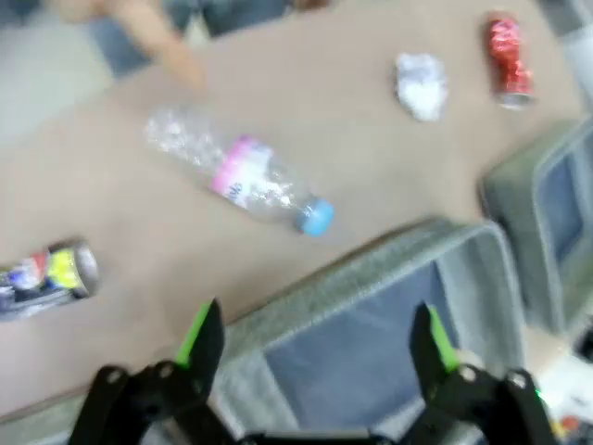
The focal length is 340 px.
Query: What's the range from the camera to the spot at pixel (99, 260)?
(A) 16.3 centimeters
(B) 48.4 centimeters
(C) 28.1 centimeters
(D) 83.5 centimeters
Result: C
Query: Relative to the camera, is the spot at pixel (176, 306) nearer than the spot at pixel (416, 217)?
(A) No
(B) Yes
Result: B
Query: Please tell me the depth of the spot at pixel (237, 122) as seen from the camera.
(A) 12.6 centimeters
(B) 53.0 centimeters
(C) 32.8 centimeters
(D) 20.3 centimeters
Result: C
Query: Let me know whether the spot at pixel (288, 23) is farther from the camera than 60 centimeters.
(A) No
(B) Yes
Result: A
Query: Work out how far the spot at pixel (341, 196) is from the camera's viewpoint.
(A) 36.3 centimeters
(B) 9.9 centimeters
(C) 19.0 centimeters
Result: A
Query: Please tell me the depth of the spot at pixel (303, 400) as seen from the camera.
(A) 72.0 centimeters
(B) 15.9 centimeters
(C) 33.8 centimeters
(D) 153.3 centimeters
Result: C
